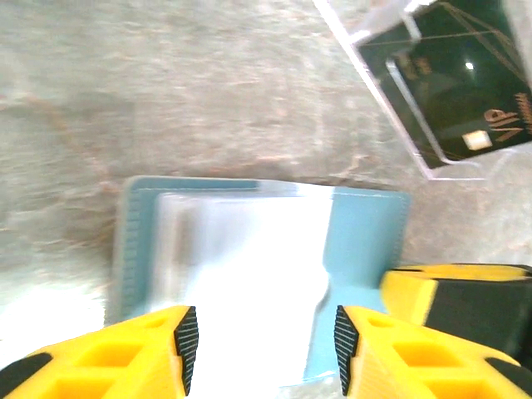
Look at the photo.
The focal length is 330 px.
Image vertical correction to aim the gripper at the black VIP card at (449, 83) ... up
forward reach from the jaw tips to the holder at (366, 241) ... 8.0 centimeters
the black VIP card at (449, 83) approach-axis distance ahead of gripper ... 8.9 centimeters
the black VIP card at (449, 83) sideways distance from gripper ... right 8.3 centimeters
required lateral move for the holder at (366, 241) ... right
